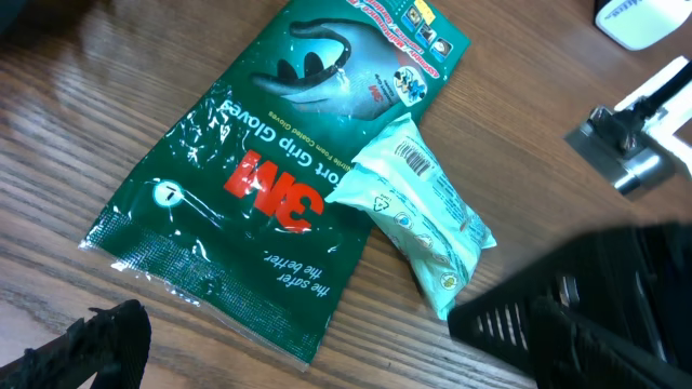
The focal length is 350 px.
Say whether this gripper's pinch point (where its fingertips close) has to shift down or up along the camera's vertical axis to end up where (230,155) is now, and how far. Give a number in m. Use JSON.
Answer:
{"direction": "up", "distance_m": 0.058}

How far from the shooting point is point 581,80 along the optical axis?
0.394 meters

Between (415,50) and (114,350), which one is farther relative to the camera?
(415,50)

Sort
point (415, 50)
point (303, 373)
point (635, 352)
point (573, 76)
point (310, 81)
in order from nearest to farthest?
point (635, 352)
point (303, 373)
point (310, 81)
point (415, 50)
point (573, 76)

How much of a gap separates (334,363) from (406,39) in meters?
0.243

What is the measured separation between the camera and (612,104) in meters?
0.406

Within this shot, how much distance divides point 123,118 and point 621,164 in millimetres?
260

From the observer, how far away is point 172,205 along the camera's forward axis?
0.197 metres

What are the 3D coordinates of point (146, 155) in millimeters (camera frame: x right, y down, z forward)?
(-116, -23, 202)

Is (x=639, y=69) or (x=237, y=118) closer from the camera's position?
(x=237, y=118)

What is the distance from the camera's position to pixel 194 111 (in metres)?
0.212

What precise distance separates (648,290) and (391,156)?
0.138m

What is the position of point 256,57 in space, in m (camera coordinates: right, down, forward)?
(-0.059, -0.091, 0.231)

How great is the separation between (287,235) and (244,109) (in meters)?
0.082

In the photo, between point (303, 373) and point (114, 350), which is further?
point (303, 373)

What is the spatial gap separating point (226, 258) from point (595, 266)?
175 millimetres

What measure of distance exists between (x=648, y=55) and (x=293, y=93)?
1.686 ft

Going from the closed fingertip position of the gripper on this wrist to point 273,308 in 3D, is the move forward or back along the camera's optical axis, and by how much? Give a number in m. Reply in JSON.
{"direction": "forward", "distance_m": 0.111}

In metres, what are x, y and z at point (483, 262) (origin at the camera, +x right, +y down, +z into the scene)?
(0.110, 0.054, 0.281)

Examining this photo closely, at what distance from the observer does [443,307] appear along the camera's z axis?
0.235 meters

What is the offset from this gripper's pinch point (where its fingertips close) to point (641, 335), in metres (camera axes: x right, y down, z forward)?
(0.094, 0.010, 0.014)

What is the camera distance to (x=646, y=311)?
0.366ft

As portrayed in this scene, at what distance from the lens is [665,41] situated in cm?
49.4

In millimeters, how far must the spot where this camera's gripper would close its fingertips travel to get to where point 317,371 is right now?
140

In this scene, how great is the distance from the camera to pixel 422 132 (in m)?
0.288

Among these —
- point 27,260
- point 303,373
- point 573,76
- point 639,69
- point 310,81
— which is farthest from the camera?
point 639,69

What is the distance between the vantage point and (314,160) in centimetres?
22.6
